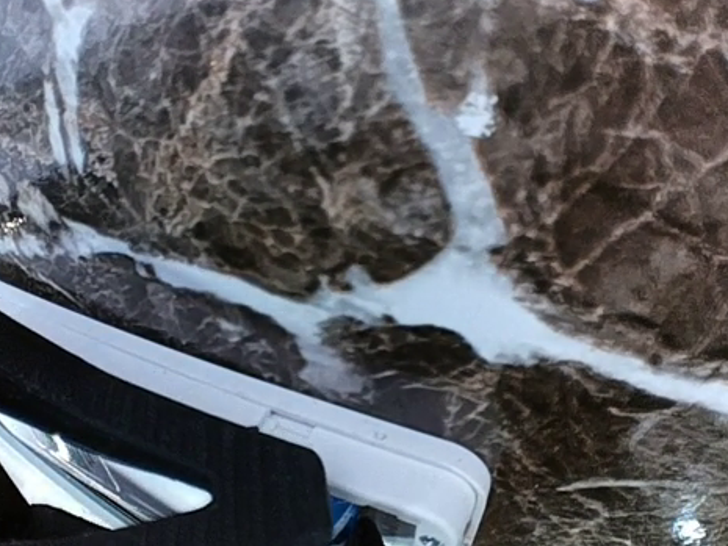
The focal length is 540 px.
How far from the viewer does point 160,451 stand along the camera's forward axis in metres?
0.067

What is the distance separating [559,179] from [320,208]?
28mm

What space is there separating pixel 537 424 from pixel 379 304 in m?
0.027

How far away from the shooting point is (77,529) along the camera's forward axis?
102mm

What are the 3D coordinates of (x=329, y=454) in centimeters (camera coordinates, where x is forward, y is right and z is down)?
(7.5, -0.5, 2.6)

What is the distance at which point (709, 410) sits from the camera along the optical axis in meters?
0.055

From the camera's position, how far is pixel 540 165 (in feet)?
0.163

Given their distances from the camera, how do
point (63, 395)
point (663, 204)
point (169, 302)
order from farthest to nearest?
1. point (169, 302)
2. point (63, 395)
3. point (663, 204)

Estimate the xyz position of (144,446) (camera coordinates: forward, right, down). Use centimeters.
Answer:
(6.7, -3.0, 2.4)

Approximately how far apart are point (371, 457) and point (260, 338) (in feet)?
0.083

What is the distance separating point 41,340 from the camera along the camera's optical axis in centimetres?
7.2

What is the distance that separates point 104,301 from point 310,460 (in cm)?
5.6

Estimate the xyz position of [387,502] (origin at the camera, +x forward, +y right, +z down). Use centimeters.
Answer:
(7.0, 0.4, 3.2)

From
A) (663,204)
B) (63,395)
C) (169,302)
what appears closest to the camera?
(663,204)

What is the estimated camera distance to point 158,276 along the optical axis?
3.36 inches

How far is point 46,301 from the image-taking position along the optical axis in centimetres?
11.1

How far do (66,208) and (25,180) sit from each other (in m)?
0.013

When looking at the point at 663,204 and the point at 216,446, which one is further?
the point at 216,446

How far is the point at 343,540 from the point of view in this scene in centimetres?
8.3

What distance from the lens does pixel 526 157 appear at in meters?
0.050

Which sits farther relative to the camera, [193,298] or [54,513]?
[54,513]

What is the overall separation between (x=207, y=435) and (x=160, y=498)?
4.8 cm

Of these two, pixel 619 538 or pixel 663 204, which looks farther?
pixel 619 538
